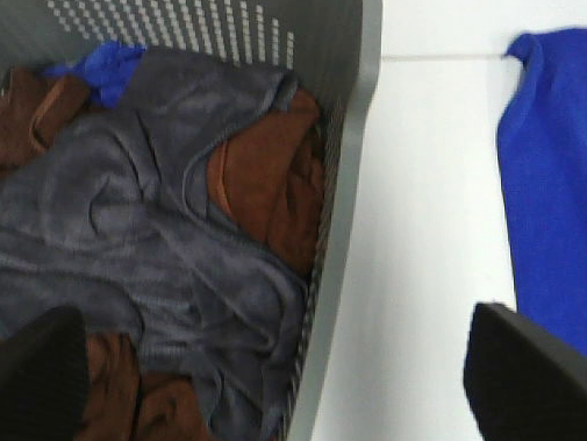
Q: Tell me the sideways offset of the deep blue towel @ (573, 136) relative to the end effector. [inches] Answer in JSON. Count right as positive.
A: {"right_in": 9.5}
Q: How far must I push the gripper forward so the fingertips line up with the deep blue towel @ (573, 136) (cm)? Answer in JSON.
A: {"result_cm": 33.9}
